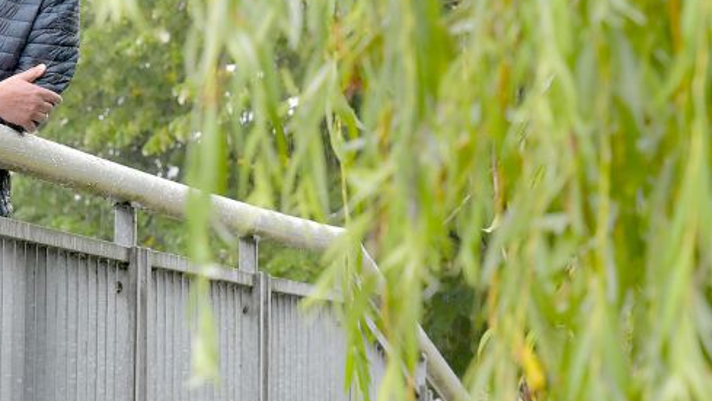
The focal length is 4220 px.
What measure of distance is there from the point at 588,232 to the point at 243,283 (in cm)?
875

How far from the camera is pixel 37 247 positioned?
1043 centimetres

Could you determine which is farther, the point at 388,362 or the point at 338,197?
the point at 338,197

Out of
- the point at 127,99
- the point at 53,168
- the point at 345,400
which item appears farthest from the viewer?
the point at 127,99

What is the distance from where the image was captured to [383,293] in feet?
18.6

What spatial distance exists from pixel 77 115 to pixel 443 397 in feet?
76.9

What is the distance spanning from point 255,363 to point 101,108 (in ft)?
91.3

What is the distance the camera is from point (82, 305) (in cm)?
1102

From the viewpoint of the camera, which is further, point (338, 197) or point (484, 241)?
point (338, 197)

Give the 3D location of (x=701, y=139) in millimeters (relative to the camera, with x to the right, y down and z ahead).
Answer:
(401, -71, 4929)

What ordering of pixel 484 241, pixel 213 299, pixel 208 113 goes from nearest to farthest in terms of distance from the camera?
pixel 208 113, pixel 484 241, pixel 213 299

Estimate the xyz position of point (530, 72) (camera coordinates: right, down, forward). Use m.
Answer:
(0.22, -0.16, 5.39)

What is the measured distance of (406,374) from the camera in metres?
5.89

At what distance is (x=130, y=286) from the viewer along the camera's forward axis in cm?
1175

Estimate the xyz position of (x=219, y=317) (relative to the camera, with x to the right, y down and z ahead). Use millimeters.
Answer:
(-436, 371, 13449)

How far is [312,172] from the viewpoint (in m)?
5.59

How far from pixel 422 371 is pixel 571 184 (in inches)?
469

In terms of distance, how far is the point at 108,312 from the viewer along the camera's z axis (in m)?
11.4

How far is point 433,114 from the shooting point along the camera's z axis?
5.54m

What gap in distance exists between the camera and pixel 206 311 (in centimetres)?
512

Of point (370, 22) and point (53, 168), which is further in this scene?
point (53, 168)

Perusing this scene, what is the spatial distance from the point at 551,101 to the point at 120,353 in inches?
259

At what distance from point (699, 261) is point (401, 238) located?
0.51 meters
